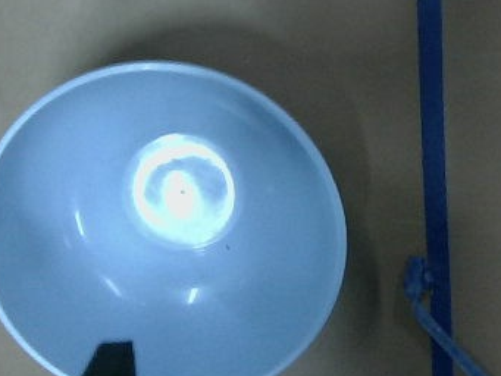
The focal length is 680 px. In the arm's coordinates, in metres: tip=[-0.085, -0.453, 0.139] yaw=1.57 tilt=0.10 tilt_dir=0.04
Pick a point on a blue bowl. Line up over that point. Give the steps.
Blue bowl: pixel (157, 207)
Going straight down, the gripper lands at: (324, 204)
Offset right in the picture ≈ -0.071 m
Offset up in the picture ≈ -0.015 m
Picture right, in the arm's axes = (cos(yaw), sin(yaw)) = (cos(1.57), sin(1.57)) = (0.001, 1.000)
Picture up, in the arm's axes = (-sin(yaw), cos(yaw)) = (-1.000, 0.001)
Move = offset right × picture right + offset up × picture up = -0.071 × (0.001, 1.000) + (-0.015) × (-1.000, 0.001) = (0.015, -0.071) m
Target = tip + move = (-0.085, -0.453) + (0.015, -0.071) = (-0.070, -0.524) m
Length of the move = √(0.015² + (-0.071)²) = 0.073 m
Lined up to begin with (within 0.02 m)? 0.073 ≥ 0.02, so no
